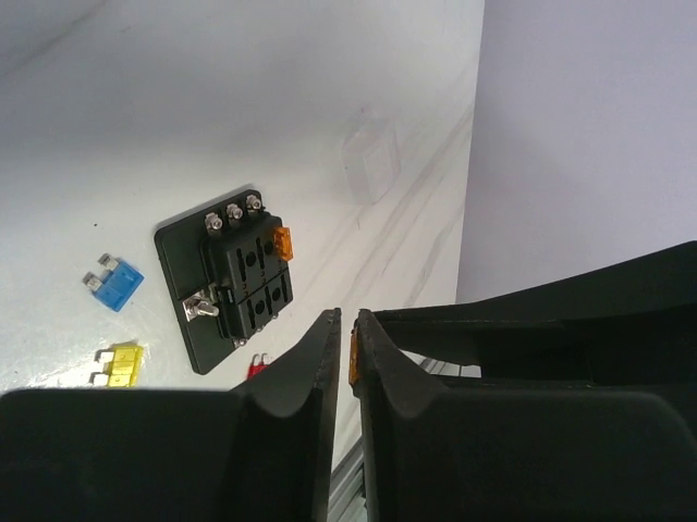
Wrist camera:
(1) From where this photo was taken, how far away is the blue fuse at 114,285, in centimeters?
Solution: around 17.9 centimeters
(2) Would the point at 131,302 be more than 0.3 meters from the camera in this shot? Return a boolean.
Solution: false
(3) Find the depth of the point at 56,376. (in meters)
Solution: around 0.166 meters
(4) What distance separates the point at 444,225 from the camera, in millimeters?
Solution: around 592 millimeters
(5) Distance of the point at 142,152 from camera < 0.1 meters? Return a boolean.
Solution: false
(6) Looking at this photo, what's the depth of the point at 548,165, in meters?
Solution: around 0.641 meters
